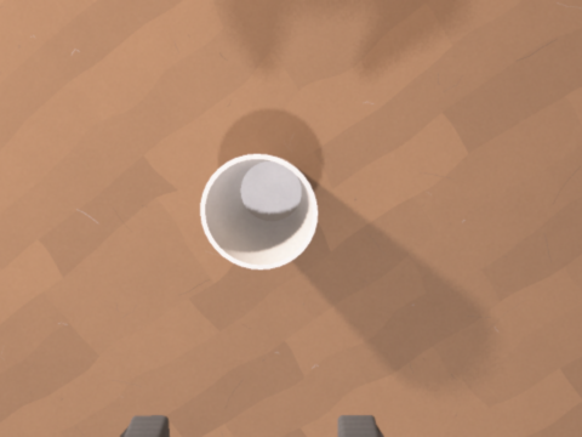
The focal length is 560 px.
> If I'm looking through this camera, how far away is the cup seen at (258, 211)?
A: 157.9 centimeters
B: 84.6 centimeters
C: 45.4 centimeters
C
> camera to pixel (395, 18) distance pls
A: 24.1 centimeters
B: 8.0 centimeters
C: 13.9 centimeters
D: 41.6 centimeters
D
> When you look at this picture and think about how far things are from the camera, which would you say is nearer, pixel (306, 20) or pixel (357, 407)?
A: pixel (357, 407)
B: pixel (306, 20)
B
> How far is pixel (274, 15) from where the picture was taken?
A: 42.1 centimeters
B: 21.2 centimeters
A
> Work out how far pixel (240, 183) is from the camera's viewpoint.
A: 44.6 centimeters
B: 67.6 centimeters
A
> Could you work out the distance between the cup seen at (258, 211) and pixel (306, 20)?
A: 152.7 centimeters
B: 32.9 centimeters
C: 15.3 centimeters
D: 70.9 centimeters
C
> In this picture, how far from the camera is pixel (560, 49)?
A: 41.3 centimeters
B: 90.4 centimeters
A
